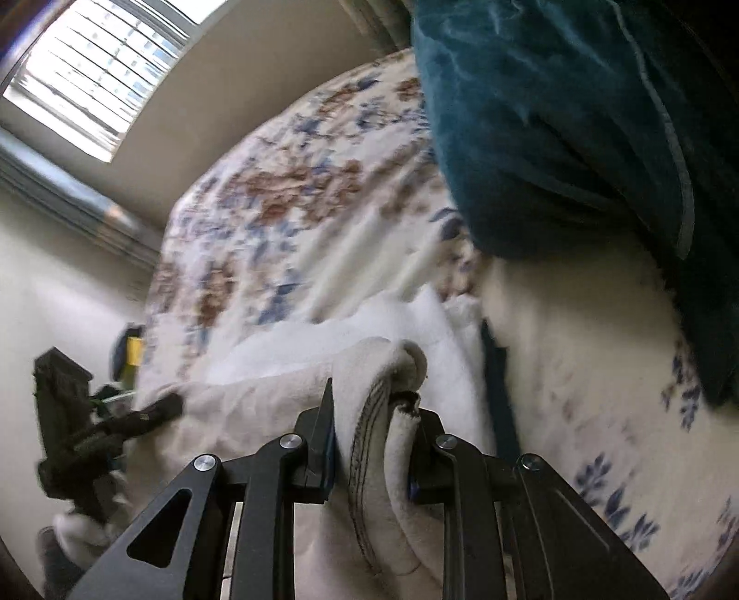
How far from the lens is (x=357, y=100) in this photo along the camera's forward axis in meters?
0.59

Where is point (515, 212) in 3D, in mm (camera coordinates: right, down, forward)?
(138, -92, 234)

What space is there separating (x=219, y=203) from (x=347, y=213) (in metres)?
0.56

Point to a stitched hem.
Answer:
[360, 470]

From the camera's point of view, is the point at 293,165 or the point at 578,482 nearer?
the point at 578,482

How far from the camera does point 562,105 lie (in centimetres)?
14.2

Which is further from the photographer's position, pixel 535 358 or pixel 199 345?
pixel 199 345

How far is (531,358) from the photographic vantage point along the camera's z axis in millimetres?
273

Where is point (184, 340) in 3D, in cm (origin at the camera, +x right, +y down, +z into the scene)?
(-47.5, 8.0, 61.5)

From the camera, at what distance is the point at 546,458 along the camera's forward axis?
0.23 meters

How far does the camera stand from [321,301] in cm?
42.2

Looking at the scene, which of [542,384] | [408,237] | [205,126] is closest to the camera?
[542,384]

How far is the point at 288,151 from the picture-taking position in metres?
0.65

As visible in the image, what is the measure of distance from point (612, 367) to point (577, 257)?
135 mm

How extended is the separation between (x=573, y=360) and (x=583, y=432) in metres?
0.08

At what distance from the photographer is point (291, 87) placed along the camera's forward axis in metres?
0.74

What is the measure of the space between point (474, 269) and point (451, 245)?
0.144 feet

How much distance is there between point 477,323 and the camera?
28.7 centimetres
